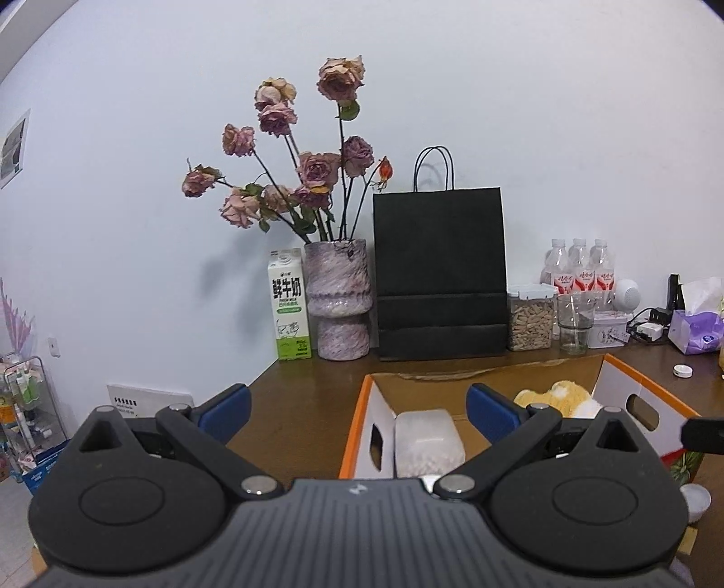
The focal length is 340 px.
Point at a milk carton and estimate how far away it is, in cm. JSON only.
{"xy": [285, 264], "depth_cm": 69.0}
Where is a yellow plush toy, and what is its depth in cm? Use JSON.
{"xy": [571, 399], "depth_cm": 31.0}
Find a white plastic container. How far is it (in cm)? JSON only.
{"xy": [609, 325], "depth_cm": 57.1}
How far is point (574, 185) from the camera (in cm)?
65.2
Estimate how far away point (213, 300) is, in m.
0.834
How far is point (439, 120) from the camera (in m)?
0.677
